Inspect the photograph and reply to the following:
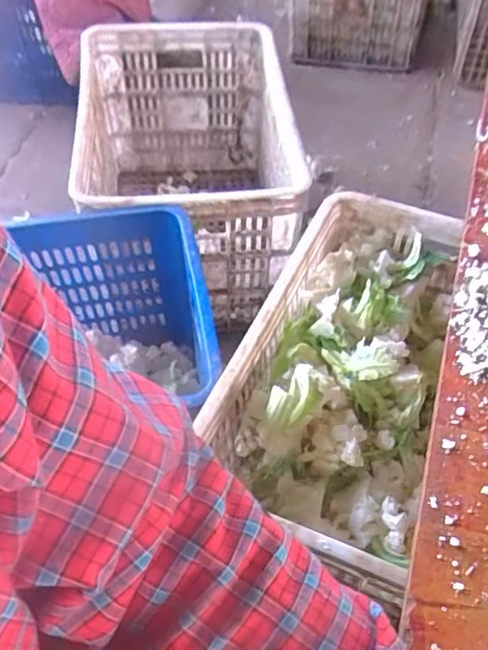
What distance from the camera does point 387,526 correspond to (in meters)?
0.630

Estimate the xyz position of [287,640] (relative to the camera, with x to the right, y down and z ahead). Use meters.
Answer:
(0.022, 0.157, 0.249)

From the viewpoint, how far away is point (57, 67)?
5.074 ft

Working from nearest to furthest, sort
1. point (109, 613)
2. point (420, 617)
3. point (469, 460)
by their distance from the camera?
point (109, 613)
point (420, 617)
point (469, 460)

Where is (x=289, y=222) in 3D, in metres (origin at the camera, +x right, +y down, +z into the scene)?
(0.071, -0.139, 0.918)

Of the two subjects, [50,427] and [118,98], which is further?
[118,98]

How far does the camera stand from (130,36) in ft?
3.947

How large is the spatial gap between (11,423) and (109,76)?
1192mm

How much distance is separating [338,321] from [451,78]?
109.7 centimetres

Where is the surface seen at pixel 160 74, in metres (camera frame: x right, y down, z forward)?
(-0.159, -0.456, 1.239)

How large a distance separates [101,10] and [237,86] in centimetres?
33.0

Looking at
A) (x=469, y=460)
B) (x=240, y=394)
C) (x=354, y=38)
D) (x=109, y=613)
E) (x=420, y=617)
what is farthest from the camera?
(x=354, y=38)

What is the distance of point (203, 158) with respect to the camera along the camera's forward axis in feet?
4.475

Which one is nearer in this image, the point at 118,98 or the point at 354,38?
the point at 118,98

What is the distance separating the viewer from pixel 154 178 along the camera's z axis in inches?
54.11

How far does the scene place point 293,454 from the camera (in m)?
0.713

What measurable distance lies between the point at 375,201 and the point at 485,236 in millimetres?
193

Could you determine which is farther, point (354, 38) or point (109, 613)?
point (354, 38)

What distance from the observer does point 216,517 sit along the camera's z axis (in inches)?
10.58

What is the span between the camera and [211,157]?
1372mm

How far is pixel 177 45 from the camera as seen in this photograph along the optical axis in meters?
1.221

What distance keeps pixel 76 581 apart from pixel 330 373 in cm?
53.2

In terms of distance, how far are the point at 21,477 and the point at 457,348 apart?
0.490 meters
